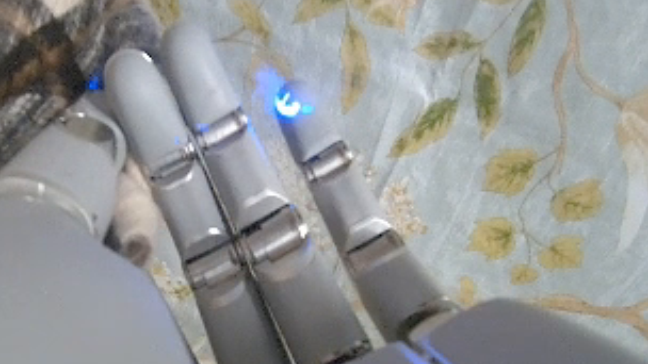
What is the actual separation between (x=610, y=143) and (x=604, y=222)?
51mm

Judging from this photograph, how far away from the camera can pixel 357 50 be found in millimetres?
339

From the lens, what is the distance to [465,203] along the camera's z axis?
1.217 feet

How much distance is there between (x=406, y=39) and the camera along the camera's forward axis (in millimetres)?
334

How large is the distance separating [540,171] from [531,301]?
0.324 ft

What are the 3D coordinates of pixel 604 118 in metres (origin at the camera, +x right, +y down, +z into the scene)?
(0.160, -0.030, 0.333)

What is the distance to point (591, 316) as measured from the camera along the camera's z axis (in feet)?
1.276

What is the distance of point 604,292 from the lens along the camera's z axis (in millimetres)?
379

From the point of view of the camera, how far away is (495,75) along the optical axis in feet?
1.095

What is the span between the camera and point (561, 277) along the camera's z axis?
381 millimetres

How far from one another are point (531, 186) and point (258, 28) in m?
0.209

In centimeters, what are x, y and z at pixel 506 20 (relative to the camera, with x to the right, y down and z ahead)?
(9.9, -8.1, 32.1)

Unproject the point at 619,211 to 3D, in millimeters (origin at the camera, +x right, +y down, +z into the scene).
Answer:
(184, 23, 354)

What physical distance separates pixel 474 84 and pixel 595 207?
0.111 m

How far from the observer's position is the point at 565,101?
0.333 meters

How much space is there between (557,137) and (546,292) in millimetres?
113

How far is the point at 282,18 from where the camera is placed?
0.340 metres

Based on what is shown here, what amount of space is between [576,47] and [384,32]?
10.5cm
